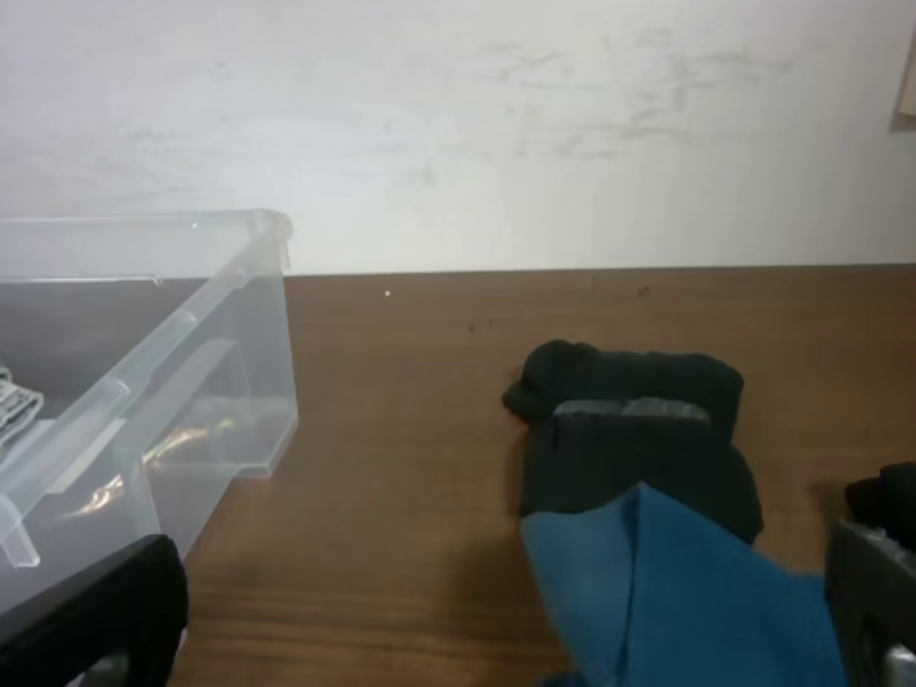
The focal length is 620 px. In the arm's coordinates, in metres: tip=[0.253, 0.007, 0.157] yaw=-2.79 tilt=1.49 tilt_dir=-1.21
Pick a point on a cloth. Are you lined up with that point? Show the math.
Cloth: at (693, 592)
Spot straight below the gripper: below the picture
Error right in the picture ≈ 0.067 m
Error up in the picture ≈ 0.072 m
Picture right, in the arm's axes = (cos(yaw), sin(yaw)) = (cos(-2.79), sin(-2.79)) = (-0.939, -0.344)
Picture up, in the arm's axes = (-sin(yaw), cos(yaw)) = (0.344, -0.939)
Move = error right · picture right + error up · picture up = 0.067 · (-0.939, -0.344) + 0.072 · (0.344, -0.939) = (-0.038, -0.091) m
New position = tip + move = (0.253, 0.007) + (-0.038, -0.091) = (0.215, -0.084) m
Distance to move = √((-0.038)² + (-0.091)²) = 0.099 m
Lined up (within 0.02 m)? 0.099 ≥ 0.02, so no
